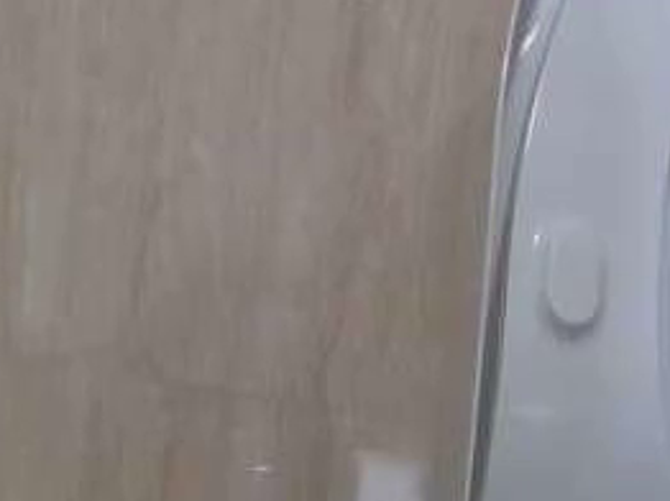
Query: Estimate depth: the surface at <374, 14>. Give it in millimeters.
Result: Approx. 779 millimeters.
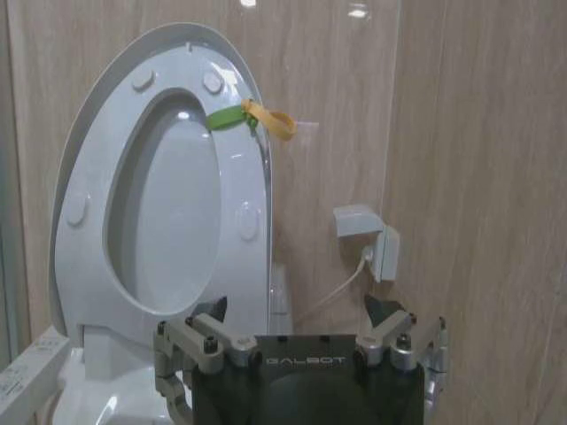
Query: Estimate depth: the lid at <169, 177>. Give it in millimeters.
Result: Approx. 554 millimeters.
